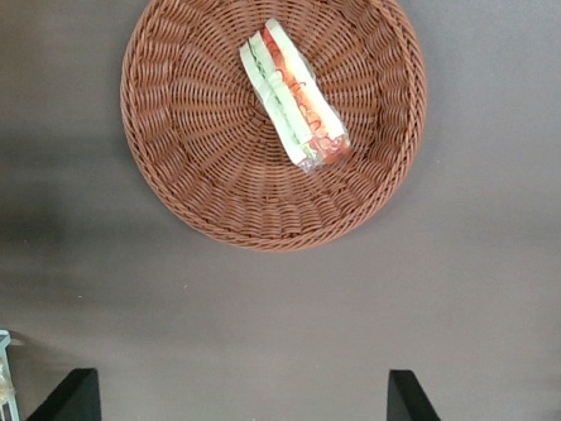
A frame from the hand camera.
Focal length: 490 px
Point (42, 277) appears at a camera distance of 59.9 centimetres.
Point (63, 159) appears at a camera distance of 55.2 centimetres.
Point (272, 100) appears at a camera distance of 43.6 centimetres.
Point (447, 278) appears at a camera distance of 57.6 centimetres.
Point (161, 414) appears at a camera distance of 65.5 centimetres.
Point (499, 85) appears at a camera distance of 50.7 centimetres.
